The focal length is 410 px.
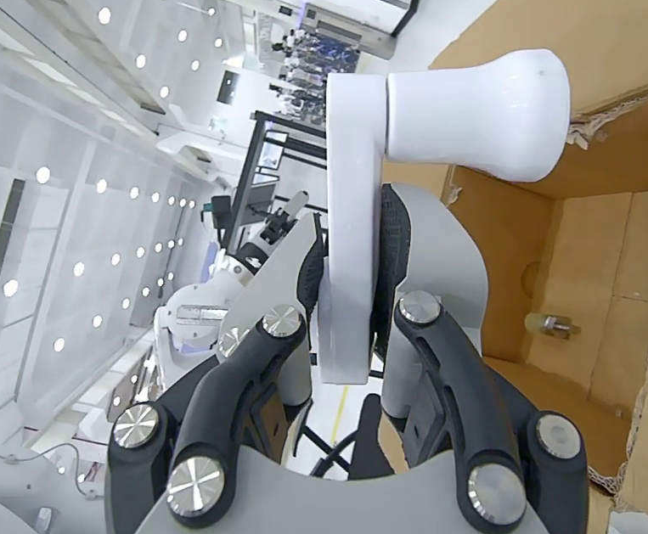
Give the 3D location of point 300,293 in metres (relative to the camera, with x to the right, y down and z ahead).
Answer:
(-0.007, 0.007, 0.102)

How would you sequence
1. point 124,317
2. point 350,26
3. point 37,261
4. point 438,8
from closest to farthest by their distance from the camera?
point 438,8 < point 350,26 < point 37,261 < point 124,317

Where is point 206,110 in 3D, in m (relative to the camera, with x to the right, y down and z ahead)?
(-1.830, -2.294, 6.017)

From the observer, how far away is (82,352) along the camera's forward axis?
6.461 metres

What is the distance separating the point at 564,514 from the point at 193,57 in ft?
22.122

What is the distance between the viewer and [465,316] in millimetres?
92

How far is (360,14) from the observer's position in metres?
3.903

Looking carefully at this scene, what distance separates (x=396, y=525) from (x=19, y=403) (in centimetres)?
673.8

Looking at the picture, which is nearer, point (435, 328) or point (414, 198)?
point (435, 328)

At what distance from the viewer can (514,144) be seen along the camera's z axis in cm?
9.6

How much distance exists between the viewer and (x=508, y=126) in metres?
0.094

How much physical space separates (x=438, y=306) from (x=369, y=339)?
37 mm

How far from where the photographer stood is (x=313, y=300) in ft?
0.355

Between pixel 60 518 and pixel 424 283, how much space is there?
0.642 meters

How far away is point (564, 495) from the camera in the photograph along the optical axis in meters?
0.064

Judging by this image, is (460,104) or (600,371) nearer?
(460,104)

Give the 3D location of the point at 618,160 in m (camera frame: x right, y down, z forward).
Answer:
(0.256, -0.089, 0.324)

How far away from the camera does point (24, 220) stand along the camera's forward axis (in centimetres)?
488.9

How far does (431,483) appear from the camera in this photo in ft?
0.214

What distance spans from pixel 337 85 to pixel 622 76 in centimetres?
22.6

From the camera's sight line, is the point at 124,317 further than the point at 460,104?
Yes

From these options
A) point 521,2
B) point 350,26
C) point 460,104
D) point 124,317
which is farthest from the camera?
point 124,317

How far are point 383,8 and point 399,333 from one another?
4.467 m
